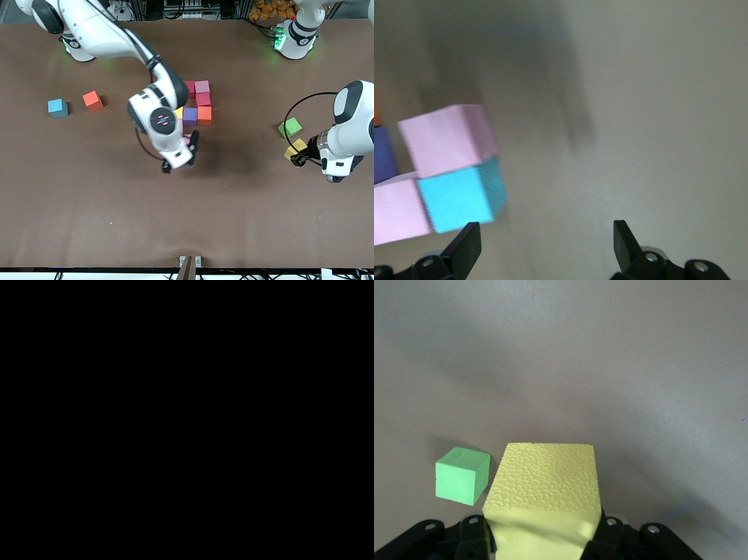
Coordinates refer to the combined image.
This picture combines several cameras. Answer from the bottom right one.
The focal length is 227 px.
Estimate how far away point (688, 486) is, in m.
0.387
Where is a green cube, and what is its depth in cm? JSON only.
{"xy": [462, 475], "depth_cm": 32.6}
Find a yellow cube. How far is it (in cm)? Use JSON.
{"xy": [543, 478], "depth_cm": 13.0}
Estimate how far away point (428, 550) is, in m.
0.099
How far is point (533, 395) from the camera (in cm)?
34.5
